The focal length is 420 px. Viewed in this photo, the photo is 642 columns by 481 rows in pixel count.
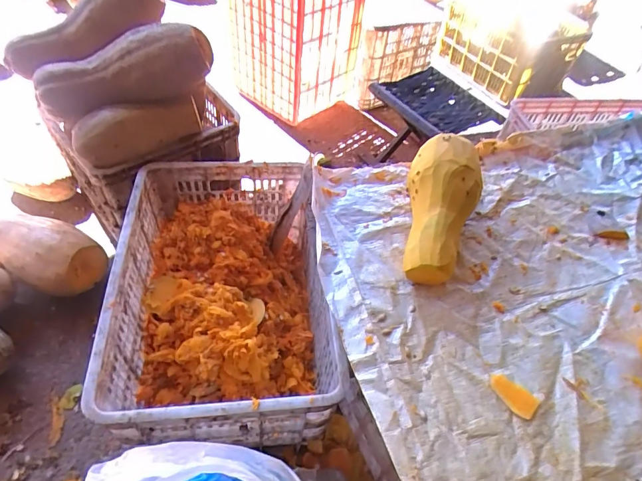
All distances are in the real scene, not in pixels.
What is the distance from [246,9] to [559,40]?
116.8cm

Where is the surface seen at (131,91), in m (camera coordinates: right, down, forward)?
(-0.405, -0.319, 0.891)

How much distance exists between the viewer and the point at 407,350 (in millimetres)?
558

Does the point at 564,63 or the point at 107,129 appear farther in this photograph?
the point at 564,63

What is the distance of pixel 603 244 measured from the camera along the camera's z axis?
28.55 inches

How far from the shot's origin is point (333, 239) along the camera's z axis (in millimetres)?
668

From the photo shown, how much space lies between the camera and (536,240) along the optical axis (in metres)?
0.720

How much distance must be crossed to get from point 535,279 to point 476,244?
105 millimetres

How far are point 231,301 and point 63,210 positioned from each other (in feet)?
2.420

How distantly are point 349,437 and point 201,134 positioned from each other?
0.717 meters

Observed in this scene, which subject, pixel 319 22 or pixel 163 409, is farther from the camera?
pixel 319 22

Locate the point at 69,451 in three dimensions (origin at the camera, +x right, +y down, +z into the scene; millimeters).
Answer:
(-475, 399, 786)

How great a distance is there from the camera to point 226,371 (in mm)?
758

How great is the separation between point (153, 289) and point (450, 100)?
3.243 feet

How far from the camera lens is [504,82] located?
174.0 cm

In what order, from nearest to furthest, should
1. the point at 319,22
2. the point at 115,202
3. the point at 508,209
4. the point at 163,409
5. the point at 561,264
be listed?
the point at 163,409, the point at 561,264, the point at 508,209, the point at 115,202, the point at 319,22

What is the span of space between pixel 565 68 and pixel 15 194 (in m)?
2.030

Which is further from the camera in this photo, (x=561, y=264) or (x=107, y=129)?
(x=107, y=129)

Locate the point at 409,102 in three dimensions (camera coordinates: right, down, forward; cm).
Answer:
(26.7, -41.4, 125.0)

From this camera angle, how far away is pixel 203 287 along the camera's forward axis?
2.764 feet

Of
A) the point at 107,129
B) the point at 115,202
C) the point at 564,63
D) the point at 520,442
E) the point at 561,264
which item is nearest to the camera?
the point at 520,442

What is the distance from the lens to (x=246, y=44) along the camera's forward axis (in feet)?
5.316

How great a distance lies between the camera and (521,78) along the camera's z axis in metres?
1.674
